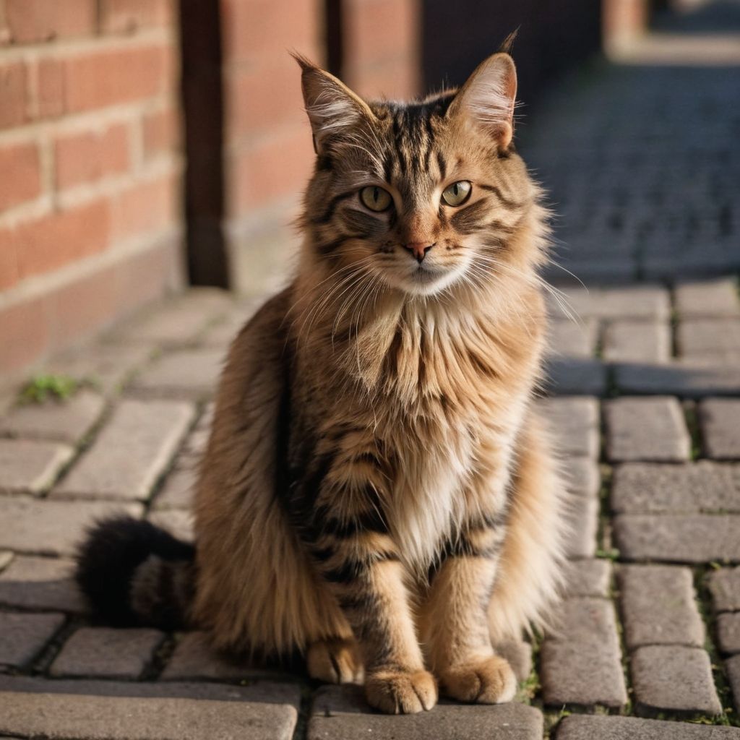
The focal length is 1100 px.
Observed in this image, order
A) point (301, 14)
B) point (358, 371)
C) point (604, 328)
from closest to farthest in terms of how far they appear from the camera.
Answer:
1. point (358, 371)
2. point (604, 328)
3. point (301, 14)

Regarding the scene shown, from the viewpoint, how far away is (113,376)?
14.2 ft

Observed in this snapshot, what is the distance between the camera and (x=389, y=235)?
2.50 meters

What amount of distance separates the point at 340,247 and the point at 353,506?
605mm

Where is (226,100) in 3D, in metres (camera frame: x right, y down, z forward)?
(-0.68, -1.28, 5.25)

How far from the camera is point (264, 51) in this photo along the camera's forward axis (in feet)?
18.3

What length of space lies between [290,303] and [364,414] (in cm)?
44

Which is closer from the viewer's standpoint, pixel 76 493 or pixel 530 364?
pixel 530 364

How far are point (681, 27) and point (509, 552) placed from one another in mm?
16354

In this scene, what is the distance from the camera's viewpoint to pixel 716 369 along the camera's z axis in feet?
13.9

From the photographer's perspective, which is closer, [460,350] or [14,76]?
[460,350]

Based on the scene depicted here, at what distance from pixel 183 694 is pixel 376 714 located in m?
0.45

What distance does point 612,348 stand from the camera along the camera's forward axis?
4.53 meters

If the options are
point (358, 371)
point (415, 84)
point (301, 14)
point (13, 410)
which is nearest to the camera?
point (358, 371)

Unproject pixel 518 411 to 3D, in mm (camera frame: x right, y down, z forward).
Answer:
(349, 98, 2596)

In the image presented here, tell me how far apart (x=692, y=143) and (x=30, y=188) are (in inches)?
238

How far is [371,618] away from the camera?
2477 millimetres

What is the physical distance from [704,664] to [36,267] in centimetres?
292

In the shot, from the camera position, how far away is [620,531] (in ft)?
10.5

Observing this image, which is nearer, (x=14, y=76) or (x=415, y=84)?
(x=14, y=76)

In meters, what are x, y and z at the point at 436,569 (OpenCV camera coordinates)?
(0.16, 0.48, 2.66)

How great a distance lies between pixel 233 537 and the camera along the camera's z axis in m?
2.66

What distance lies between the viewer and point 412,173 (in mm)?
2512
